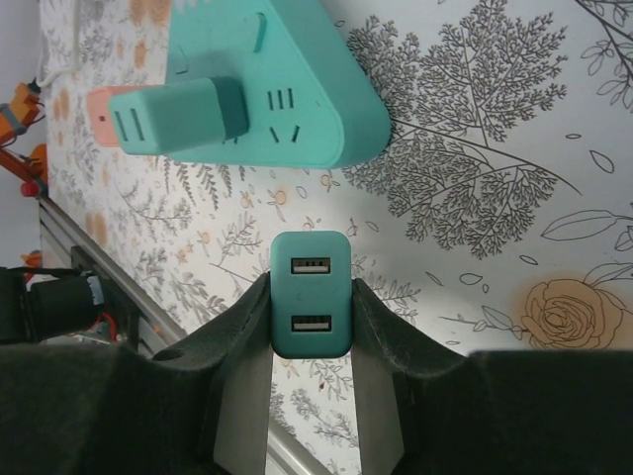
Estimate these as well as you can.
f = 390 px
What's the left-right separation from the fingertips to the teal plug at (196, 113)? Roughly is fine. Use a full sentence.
The sideways correction needed to align the end effector with the teal plug at (196, 113) is 0.05 m to the left.
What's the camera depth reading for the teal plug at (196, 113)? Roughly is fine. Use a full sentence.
The teal plug at (196, 113) lies at roughly 0.16 m from the camera.
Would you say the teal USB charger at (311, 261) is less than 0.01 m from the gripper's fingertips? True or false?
false
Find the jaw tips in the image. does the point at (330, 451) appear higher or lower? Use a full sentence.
In the image, the point at (330, 451) appears lower than the jaw tips.
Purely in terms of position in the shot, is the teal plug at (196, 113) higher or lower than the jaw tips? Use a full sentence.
In the shot, the teal plug at (196, 113) appears higher than the jaw tips.
